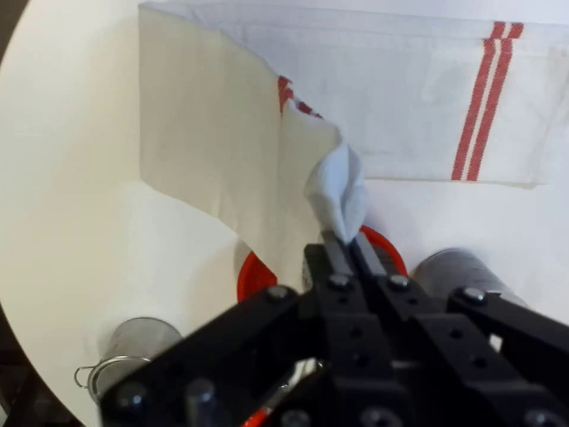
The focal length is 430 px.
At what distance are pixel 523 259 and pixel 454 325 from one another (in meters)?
0.433

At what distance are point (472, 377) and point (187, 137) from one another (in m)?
0.346

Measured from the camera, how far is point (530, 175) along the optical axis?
43.5 cm

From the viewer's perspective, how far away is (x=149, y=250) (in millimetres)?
467

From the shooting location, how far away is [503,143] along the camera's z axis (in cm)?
42.0

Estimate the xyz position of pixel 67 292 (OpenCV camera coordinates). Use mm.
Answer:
(-253, 92, 494)

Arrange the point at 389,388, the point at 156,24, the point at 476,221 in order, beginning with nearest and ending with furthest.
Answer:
the point at 389,388 < the point at 156,24 < the point at 476,221

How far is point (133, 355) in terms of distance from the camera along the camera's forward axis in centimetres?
43.9

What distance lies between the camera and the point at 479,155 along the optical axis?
42.4 centimetres

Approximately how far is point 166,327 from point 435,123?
365 mm

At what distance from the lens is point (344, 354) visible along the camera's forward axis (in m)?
0.093

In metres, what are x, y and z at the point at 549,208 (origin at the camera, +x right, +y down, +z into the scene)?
(0.265, -0.005, 0.453)

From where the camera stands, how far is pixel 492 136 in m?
0.416

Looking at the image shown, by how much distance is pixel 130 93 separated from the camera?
0.391 metres

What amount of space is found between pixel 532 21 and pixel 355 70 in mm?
148

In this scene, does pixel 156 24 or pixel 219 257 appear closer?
pixel 156 24

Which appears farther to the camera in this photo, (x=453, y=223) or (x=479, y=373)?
(x=453, y=223)

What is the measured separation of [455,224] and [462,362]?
393 millimetres

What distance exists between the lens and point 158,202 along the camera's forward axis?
0.441 meters

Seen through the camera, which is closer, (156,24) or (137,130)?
(156,24)

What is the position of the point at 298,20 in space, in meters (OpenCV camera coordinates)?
(0.011, -0.162, 0.367)

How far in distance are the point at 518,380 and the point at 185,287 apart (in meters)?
0.436

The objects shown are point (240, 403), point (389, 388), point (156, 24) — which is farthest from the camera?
point (156, 24)
